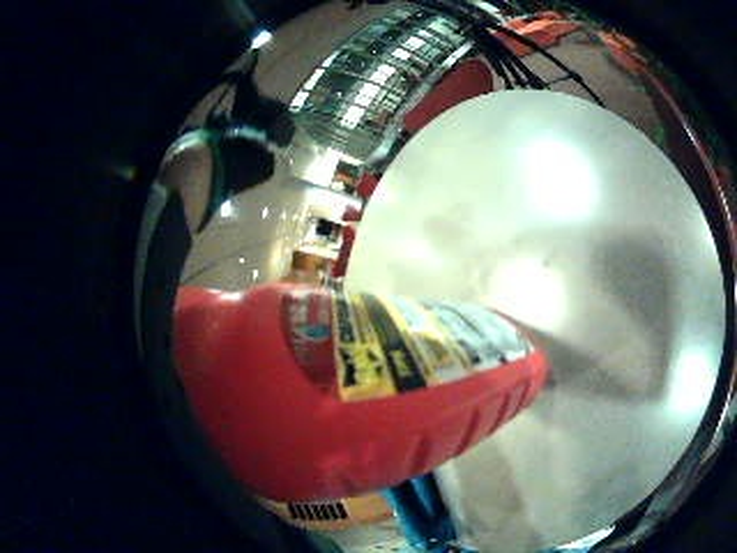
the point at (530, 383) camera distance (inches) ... 2.5
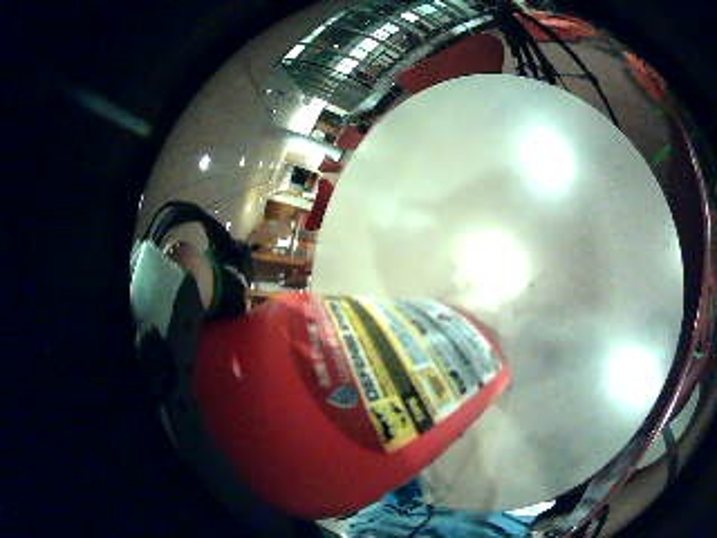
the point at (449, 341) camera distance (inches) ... 3.3
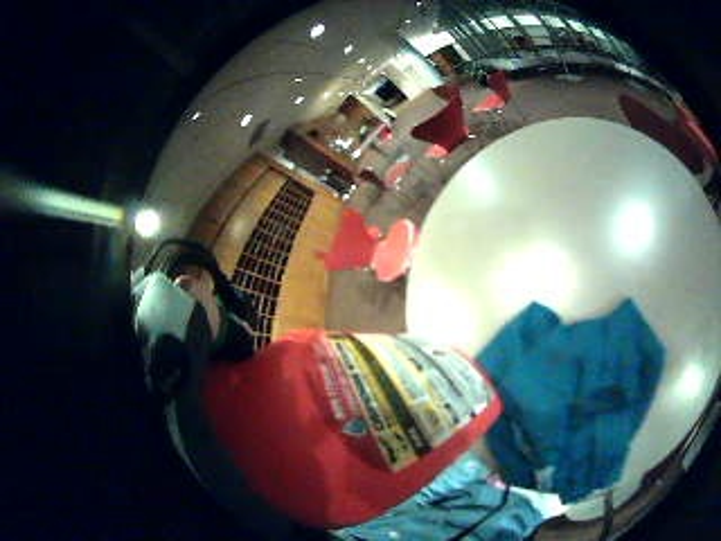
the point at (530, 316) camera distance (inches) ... 9.1
